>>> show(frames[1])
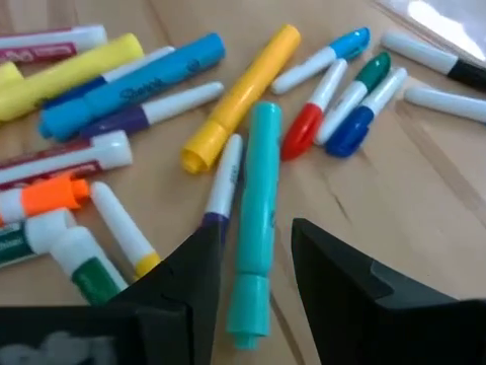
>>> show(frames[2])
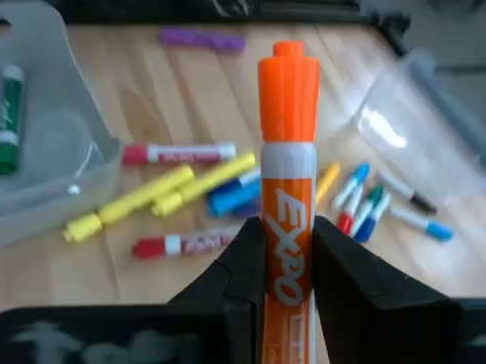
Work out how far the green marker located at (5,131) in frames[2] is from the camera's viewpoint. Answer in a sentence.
Its depth is about 30.0 centimeters.

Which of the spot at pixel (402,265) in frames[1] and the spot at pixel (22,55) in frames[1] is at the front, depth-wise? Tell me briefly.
Looks like the spot at pixel (402,265) in frames[1].

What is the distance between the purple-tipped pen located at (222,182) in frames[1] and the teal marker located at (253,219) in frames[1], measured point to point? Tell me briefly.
Roughly 2.7 centimeters.

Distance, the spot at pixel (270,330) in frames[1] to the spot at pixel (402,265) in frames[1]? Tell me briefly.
approx 7.3 centimeters

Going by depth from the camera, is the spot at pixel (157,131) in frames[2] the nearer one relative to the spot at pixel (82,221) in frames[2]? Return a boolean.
false

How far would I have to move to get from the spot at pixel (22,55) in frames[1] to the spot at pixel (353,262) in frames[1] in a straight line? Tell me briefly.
Straight line: 23.2 centimeters.

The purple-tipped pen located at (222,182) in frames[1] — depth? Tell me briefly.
16.9 centimeters or so.

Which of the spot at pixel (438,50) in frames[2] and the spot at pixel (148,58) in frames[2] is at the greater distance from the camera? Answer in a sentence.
The spot at pixel (438,50) in frames[2] is further away.

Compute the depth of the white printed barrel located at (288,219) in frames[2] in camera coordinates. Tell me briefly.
Maybe 9.1 centimeters.

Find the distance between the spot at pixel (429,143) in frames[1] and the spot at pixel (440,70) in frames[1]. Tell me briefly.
About 6.1 centimeters.

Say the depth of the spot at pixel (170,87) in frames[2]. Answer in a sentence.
It's about 40.8 centimeters away.

